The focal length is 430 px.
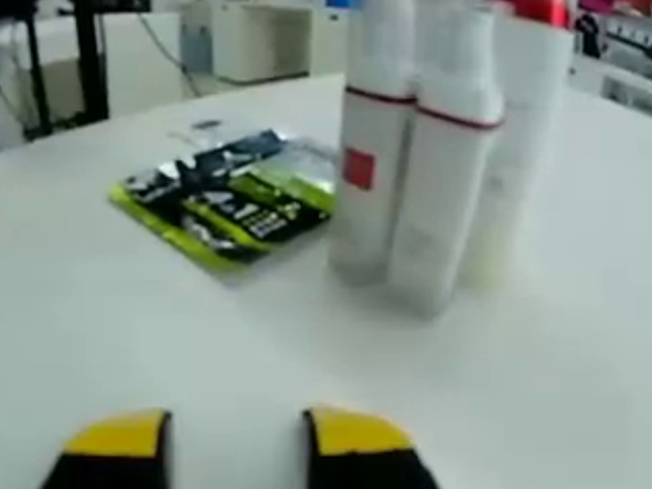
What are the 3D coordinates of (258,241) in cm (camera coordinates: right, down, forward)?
(-3.2, -0.1, 20.4)

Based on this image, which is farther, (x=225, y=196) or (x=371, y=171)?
(x=225, y=196)

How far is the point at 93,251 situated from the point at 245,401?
0.113 m

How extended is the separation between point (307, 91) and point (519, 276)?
0.358 m

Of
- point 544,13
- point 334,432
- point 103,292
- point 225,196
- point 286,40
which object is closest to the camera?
point 334,432

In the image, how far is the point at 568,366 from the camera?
0.506ft

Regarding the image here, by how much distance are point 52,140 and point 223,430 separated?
1.023 feet

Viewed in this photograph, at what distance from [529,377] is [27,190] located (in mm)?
299

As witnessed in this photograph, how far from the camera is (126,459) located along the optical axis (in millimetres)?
81

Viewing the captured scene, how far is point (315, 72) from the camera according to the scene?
285.1cm

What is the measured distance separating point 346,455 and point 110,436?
57 mm

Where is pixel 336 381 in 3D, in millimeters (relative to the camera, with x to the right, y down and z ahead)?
(5, 47, 142)

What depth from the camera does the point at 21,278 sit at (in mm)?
161

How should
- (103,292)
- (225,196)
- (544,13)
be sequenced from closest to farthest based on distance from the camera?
(544,13), (103,292), (225,196)

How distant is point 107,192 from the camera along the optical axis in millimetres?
237

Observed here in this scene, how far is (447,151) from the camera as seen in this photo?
135 millimetres

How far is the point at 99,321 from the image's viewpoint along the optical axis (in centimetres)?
15.0

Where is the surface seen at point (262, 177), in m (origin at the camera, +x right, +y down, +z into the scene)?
(-0.039, -0.041, 0.259)

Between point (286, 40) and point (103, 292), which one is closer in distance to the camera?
point (103, 292)

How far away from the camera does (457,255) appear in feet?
0.512

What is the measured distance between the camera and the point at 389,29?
0.445 ft

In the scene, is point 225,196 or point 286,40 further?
point 286,40

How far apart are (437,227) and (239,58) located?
136.64 inches
